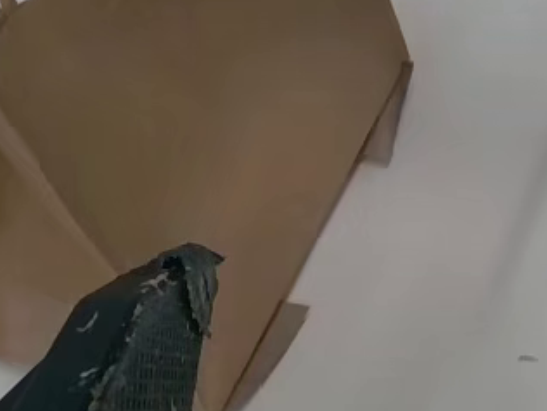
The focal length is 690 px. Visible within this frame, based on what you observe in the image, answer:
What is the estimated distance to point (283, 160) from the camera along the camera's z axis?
0.257 meters

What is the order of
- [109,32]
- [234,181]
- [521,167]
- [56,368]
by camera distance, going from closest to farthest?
1. [56,368]
2. [109,32]
3. [234,181]
4. [521,167]

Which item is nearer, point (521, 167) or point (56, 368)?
point (56, 368)

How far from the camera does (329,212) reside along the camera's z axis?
0.291 metres

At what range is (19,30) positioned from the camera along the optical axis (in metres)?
0.162

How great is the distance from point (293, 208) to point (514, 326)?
0.312ft

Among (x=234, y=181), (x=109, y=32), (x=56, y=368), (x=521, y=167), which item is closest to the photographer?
(x=56, y=368)

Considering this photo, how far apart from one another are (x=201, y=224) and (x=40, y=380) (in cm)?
14.5

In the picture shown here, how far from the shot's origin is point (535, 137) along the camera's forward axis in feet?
1.033

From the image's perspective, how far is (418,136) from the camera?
1.060 ft

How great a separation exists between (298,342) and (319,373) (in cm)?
1.5

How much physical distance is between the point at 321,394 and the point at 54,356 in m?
0.172

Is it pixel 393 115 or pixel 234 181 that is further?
pixel 393 115

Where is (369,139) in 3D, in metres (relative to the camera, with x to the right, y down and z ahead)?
(0.046, -0.031, 0.321)

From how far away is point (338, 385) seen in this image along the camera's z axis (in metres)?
0.234

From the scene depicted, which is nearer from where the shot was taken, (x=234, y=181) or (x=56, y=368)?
(x=56, y=368)

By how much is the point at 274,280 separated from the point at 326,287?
23 millimetres

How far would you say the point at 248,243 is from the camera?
24.1 cm

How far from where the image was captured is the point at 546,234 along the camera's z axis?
27.3 cm

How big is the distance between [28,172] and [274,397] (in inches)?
4.55

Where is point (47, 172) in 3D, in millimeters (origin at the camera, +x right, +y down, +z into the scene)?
(-51, -7, 164)

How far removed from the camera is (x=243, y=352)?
9.40 inches

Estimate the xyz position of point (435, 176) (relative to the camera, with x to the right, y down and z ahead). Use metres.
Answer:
(0.074, -0.013, 0.303)
